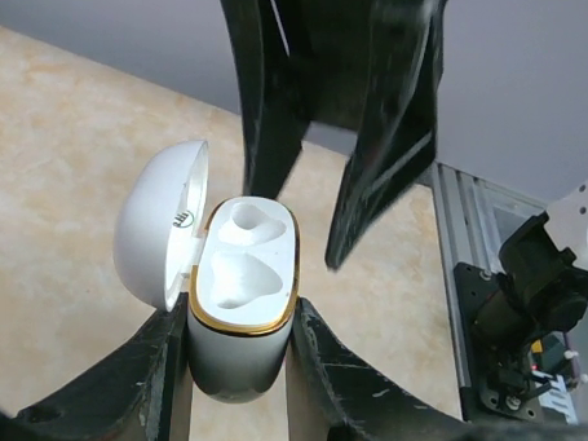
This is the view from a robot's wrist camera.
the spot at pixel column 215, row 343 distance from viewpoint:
4 inches
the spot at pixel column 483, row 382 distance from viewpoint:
22 inches
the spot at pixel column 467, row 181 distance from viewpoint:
34 inches
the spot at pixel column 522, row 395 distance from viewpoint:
23 inches
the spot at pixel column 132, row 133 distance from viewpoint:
26 inches
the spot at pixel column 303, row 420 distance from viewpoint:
3 inches
